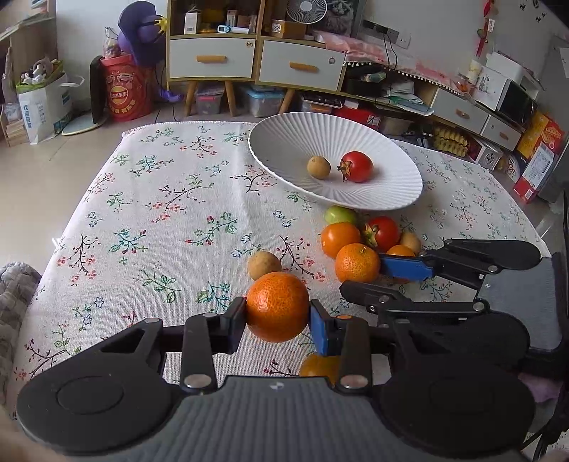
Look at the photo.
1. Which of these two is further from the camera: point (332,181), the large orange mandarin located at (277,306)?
Point (332,181)
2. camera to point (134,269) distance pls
198 millimetres
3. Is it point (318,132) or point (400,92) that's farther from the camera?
Point (400,92)
